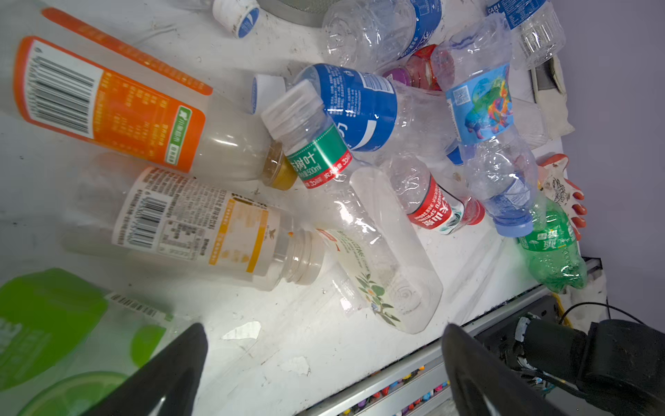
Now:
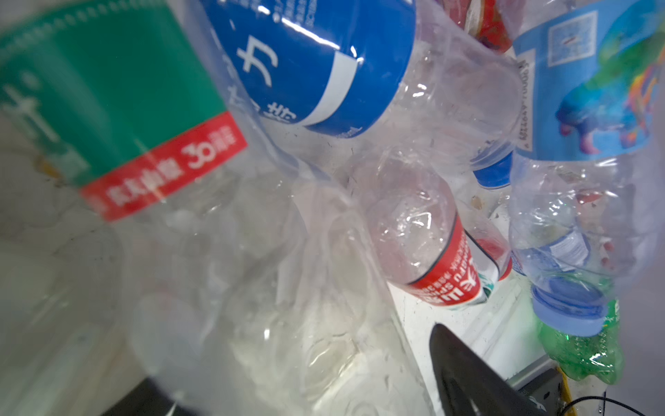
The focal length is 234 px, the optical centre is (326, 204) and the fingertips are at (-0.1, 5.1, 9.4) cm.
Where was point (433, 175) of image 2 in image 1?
[416, 160]
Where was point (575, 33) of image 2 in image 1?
[461, 93]
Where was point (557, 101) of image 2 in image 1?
[463, 119]
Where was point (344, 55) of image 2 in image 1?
[371, 120]
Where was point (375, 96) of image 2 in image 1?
[384, 131]
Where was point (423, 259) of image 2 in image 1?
[418, 199]
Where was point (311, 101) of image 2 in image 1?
[358, 139]
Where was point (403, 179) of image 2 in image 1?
[403, 164]
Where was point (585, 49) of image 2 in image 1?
[466, 98]
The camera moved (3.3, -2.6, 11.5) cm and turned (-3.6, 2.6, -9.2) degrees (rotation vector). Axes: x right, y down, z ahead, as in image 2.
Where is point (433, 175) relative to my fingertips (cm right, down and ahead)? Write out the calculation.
In image 1: (416, 160)
Lens distortion: small, but non-square pixels can throw off triangulation
Depth ≈ 10.3 cm
Right of the camera = (x - centre x) · depth / focal length = (433 - 326) · 10.3 / 234 = 4.7 cm
Down from the camera = (y - centre y) · depth / focal length = (175 - 204) · 10.3 / 234 = -1.3 cm
From the fingertips = (right, down, depth) - fingertips = (4.7, -1.3, 10.3) - (-0.1, 5.1, 9.4) = (4.8, -6.4, 0.9) cm
Between the fingers? no
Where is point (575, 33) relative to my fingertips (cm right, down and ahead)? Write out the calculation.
In image 1: (461, 93)
Lens distortion: small
Corrected for the turn = (461, 93) rotated by (3.6, -2.6, 9.2) degrees = (468, 100)
Disparity in x = 468 - 575 = -107 px
Pixels from centre = 468 - 326 = 142 px
Depth = (focal length · move right - pixels from centre · move ahead) / disparity = (234 · 3.3 - 142 · 11.5) / (-107) = (772.2 - 1633) / (-107) = -860.8 / (-107) = 8.0 cm
Right of the camera ≈ 8.6 cm
Down from the camera ≈ -5.5 cm
From the fingertips = (right, down, depth) - fingertips = (8.6, -5.5, 8.0) - (-0.1, 5.1, 9.4) = (8.7, -10.6, -1.4) cm
Between the fingers? no
